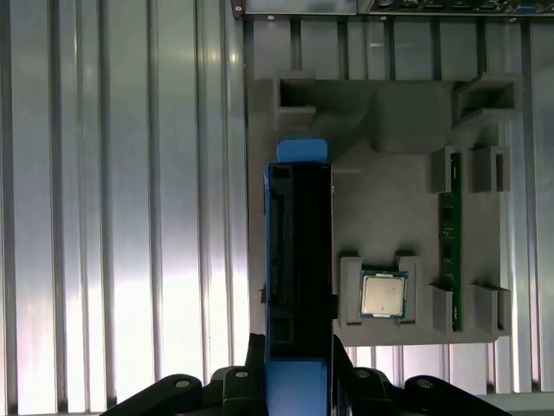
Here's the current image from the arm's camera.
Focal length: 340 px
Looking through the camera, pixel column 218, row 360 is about 28.2 centimetres away.
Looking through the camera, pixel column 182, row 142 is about 28.1 centimetres away.
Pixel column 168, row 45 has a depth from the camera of 28.1 centimetres.
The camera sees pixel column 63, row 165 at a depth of 27.8 centimetres.
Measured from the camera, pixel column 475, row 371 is 29.1 centimetres away.
